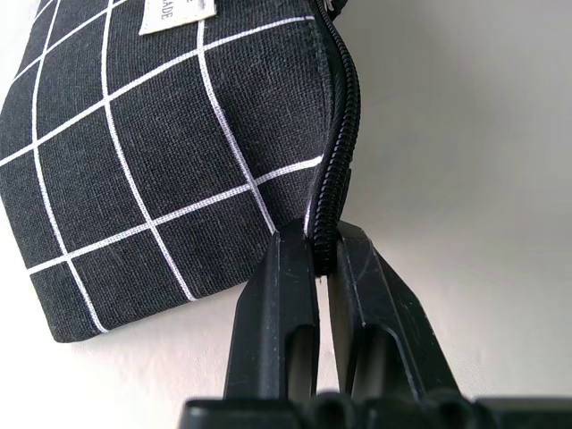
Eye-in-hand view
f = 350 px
### Please compare the black zipper located at (339,135) and the white label located at (175,13) and say which is nearer to the camera.
The black zipper.

### Please compare the spot at pixel (132,391) and the spot at pixel (176,84) and say which is nearer to the camera.
The spot at pixel (176,84).

### Please compare the spot at pixel (148,13) and the spot at pixel (274,112) and say which is nearer to the camera.
The spot at pixel (274,112).

### Please compare the spot at pixel (403,327) and the spot at pixel (275,172) and say which is nearer to the camera.
The spot at pixel (403,327).

